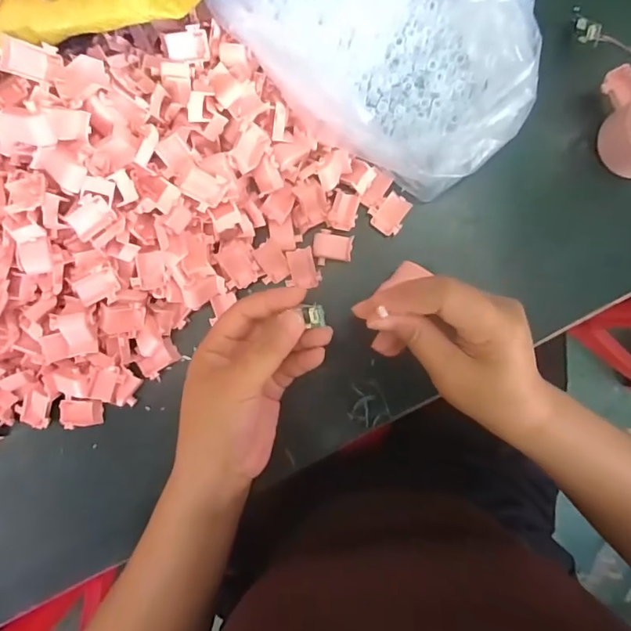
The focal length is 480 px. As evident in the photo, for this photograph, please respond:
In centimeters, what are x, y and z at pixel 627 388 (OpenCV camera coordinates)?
(73.4, 17.2, 113.6)

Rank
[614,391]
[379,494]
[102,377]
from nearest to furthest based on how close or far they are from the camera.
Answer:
[102,377] < [379,494] < [614,391]

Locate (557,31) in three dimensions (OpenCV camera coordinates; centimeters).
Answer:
(20.3, -23.8, 40.5)

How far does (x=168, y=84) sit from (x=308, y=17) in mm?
121

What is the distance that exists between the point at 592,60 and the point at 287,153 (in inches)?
10.46

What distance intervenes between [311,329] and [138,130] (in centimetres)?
18.3

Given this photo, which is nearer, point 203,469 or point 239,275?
point 203,469

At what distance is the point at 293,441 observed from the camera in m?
0.408

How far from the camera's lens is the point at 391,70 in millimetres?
383

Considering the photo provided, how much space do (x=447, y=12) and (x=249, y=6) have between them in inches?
5.97

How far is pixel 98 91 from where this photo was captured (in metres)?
0.314

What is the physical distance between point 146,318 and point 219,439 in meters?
0.134

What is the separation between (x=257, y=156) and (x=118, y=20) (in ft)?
0.387

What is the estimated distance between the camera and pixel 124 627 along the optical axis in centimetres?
31.9

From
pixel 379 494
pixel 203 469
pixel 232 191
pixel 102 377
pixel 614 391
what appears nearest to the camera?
pixel 203 469

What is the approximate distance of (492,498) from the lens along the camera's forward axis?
0.447m

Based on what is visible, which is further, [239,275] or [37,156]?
[239,275]

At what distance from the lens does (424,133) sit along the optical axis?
38.4 centimetres

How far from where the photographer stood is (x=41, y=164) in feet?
1.051

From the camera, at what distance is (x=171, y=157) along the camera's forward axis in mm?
340

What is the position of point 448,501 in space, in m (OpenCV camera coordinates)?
(0.125, 0.175, 0.455)

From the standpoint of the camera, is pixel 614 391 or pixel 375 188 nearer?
pixel 375 188

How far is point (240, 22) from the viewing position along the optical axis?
0.339m
